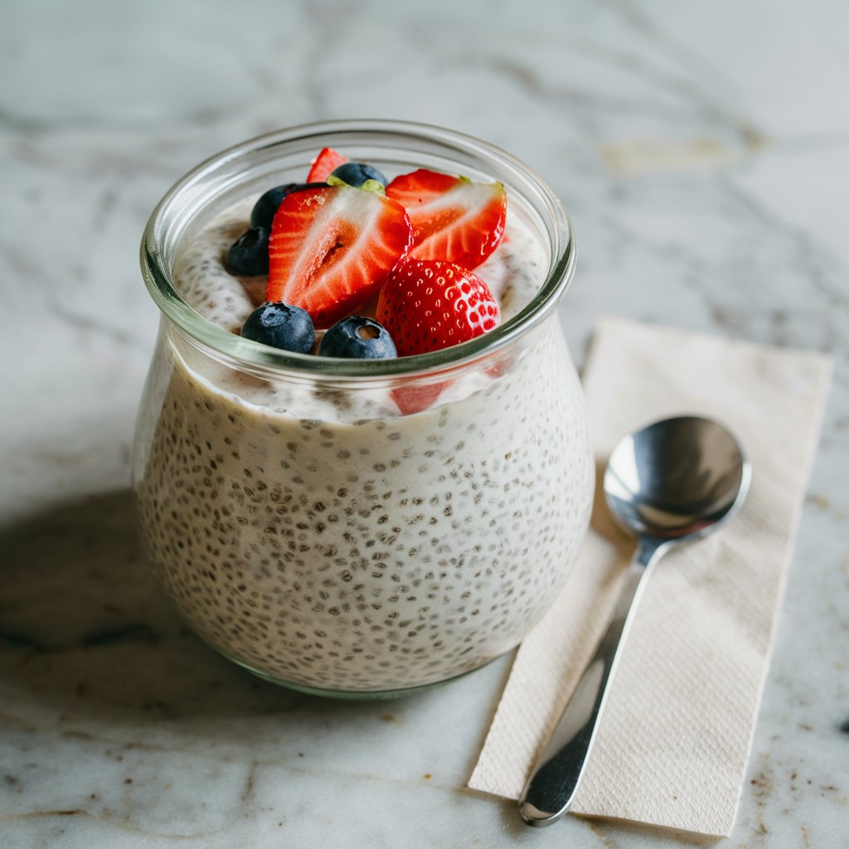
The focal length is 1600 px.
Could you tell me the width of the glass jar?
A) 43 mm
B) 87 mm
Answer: B)
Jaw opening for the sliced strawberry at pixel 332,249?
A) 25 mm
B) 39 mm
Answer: A)
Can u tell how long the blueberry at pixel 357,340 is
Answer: 13 mm.
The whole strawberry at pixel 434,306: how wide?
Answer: 23 mm.
